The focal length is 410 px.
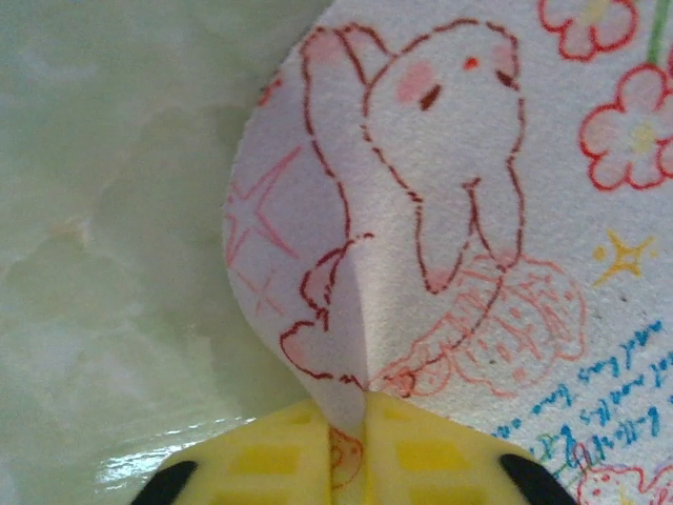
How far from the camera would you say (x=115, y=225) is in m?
0.08

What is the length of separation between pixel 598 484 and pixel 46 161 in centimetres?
14.7

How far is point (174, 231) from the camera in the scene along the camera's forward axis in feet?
0.26

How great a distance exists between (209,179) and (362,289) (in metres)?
0.04

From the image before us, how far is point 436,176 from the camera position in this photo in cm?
7.6

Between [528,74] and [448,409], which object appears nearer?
[528,74]

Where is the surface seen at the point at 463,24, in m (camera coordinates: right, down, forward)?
(0.021, -0.038, 0.068)

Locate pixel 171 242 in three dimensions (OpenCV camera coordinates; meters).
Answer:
(-0.033, -0.002, 0.080)

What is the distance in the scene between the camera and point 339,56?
6.8cm

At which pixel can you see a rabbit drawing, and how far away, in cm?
(442, 189), 7.7 cm

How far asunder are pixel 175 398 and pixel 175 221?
40 mm

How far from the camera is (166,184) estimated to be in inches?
3.02

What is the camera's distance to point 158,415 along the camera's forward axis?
9.2 cm

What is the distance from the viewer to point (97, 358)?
8.6 cm

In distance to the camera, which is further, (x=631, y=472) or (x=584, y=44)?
(x=631, y=472)

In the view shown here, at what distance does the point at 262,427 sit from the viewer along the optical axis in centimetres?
7.4

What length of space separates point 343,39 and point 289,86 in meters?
0.01
